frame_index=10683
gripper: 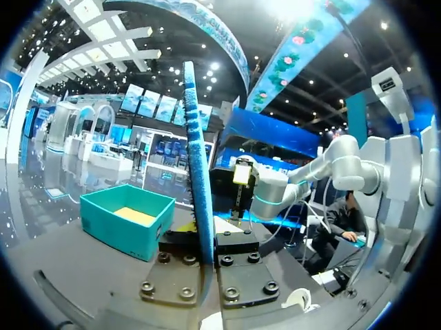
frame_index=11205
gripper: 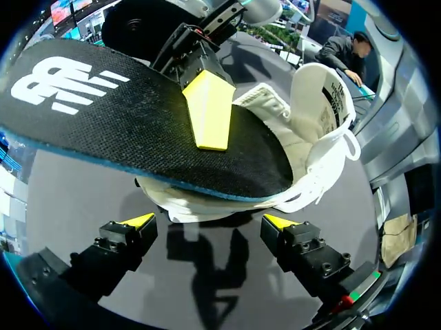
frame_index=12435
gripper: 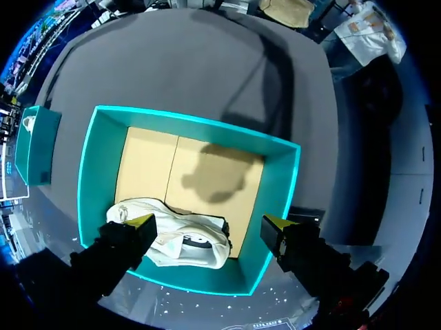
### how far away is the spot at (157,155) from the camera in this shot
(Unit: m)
0.32 m

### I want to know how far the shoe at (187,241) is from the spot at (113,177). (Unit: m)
0.24 m

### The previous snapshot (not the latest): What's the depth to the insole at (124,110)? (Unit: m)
0.05 m

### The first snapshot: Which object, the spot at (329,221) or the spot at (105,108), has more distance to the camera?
the spot at (105,108)

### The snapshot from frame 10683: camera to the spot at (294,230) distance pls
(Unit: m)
2.27 m

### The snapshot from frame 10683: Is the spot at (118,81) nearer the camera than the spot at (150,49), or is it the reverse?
the spot at (150,49)

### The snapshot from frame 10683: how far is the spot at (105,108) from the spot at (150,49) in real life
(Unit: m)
3.22 m

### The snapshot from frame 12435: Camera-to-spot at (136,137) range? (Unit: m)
0.32 m

